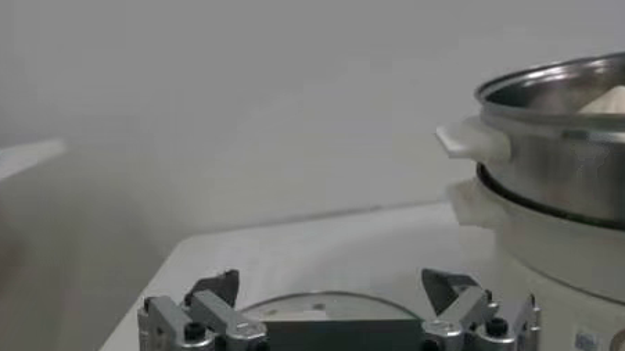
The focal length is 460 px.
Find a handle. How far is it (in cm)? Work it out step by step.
Position in the image: (471, 140)
Opposite edges: (438, 140), (507, 140)
Size in pixels = 507 − 438 = 69 px
Physical size ≈ 5.4 cm
Distance from the camera = focal length × physical size ÷ size in pixels = 460 × 5.4 ÷ 69 = 36.0 cm
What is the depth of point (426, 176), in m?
0.738
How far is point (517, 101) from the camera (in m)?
0.436
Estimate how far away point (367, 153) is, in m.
0.733
